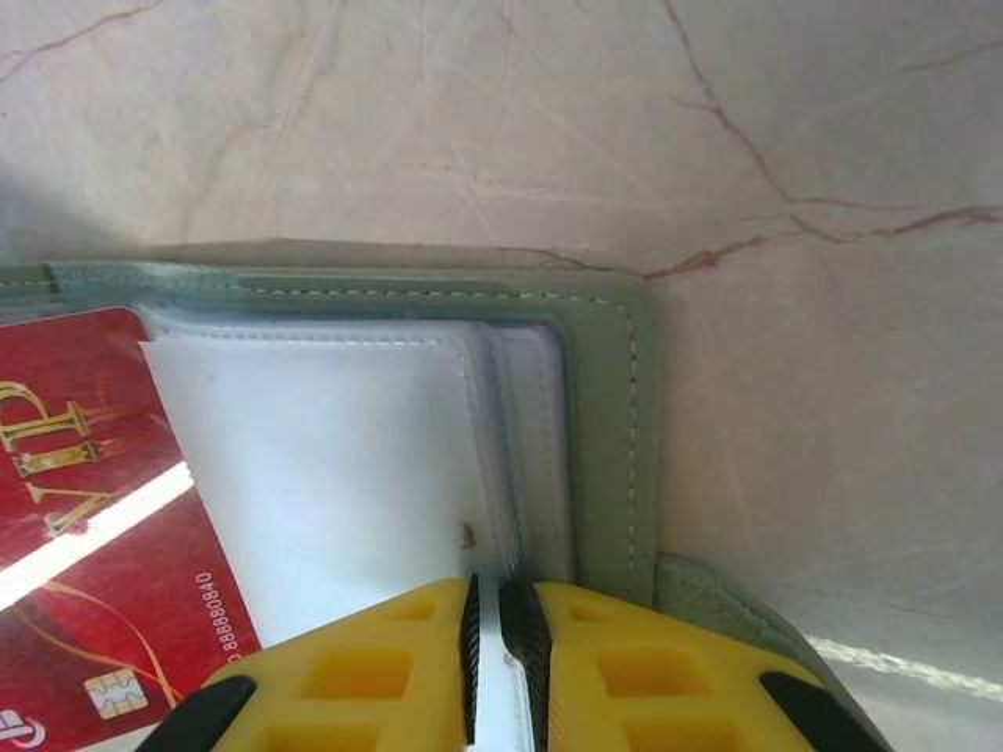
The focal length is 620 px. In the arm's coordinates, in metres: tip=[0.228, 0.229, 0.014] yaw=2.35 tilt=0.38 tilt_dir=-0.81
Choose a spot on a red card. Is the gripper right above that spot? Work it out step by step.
Red card: pixel (123, 611)
Where the gripper would land: (503, 610)
Offset right in the picture ≈ -0.066 m
Offset up in the picture ≈ -0.010 m
Picture right, in the arm's axes = (cos(yaw), sin(yaw)) = (cos(2.35), sin(2.35)) = (-0.703, 0.711)
Picture up, in the arm's axes = (-sin(yaw), cos(yaw)) = (-0.711, -0.703)
Move = offset right × picture right + offset up × picture up = -0.066 × (-0.703, 0.711) + (-0.010) × (-0.711, -0.703) = (0.054, -0.040) m
Target = tip + move = (0.228, 0.229) + (0.054, -0.040) = (0.282, 0.189) m
Distance to move = √(0.054² + (-0.040)²) = 0.067 m
Lined up (within 0.02 m)? 0.067 ≥ 0.02, so no
